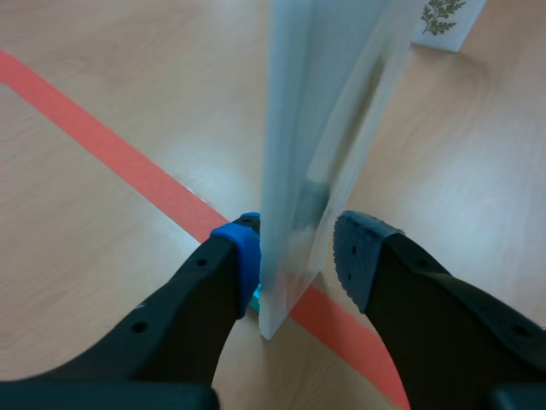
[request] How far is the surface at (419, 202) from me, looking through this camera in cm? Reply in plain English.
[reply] The surface at (419, 202) is at a depth of 19.9cm.
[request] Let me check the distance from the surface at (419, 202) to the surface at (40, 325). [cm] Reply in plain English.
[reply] The actual distance between the surface at (419, 202) and the surface at (40, 325) is close to 20.4cm.
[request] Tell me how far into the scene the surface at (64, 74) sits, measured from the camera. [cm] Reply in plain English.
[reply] The image puts the surface at (64, 74) at a depth of 23.6cm.
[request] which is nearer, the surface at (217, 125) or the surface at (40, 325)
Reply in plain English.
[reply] Of the surface at (217, 125) and the surface at (40, 325), the shallower in depth is the surface at (40, 325).
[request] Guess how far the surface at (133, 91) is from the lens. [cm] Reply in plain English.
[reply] The surface at (133, 91) is at a depth of 23.2cm.
